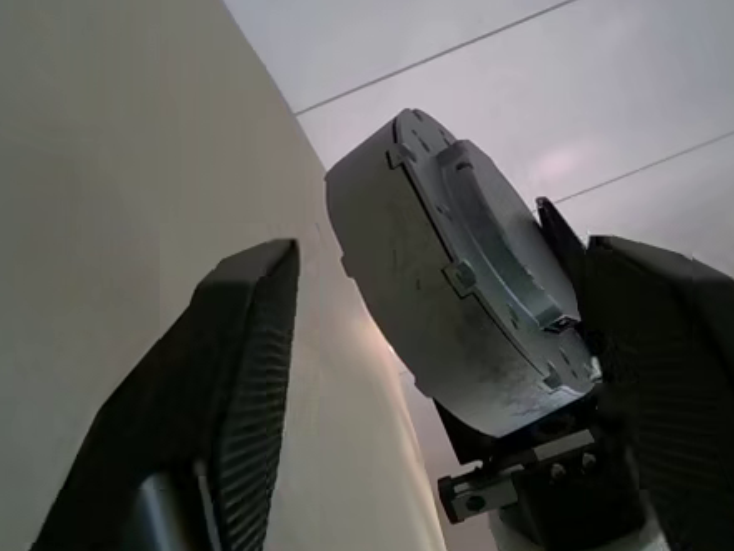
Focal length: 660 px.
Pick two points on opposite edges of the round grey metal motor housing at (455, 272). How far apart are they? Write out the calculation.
Actual size: about 6.2 cm
Endpoints: (377, 132), (538, 418)
Apparent size = sqrt((538 - 377)^2 + (418 - 132)^2) = 328 px
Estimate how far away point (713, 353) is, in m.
0.07
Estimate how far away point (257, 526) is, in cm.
7.3
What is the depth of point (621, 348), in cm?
9.0
